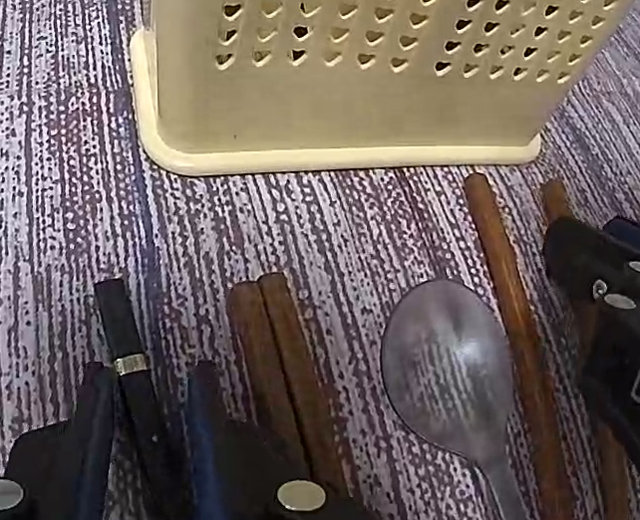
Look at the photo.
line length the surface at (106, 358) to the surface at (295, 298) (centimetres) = 4.7
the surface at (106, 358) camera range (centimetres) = 12.6
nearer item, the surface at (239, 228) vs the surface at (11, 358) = surface at (11, 358)
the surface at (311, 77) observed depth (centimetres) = 14.2
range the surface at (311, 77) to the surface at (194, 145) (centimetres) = 3.5
